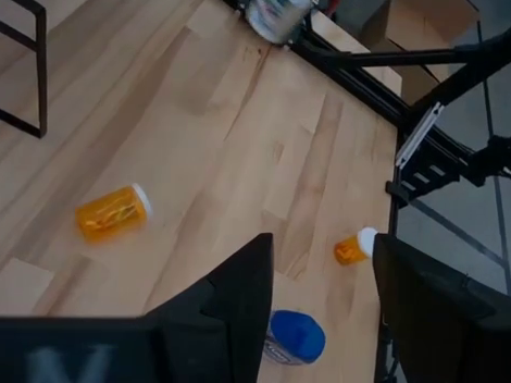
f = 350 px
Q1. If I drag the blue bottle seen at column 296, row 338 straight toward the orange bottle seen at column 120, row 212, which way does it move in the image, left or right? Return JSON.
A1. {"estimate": "left"}

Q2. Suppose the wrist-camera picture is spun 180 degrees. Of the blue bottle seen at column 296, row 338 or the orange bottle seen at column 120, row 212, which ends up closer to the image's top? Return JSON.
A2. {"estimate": "the blue bottle"}

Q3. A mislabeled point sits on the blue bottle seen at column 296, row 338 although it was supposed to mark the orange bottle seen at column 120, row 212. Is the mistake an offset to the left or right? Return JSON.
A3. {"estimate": "right"}

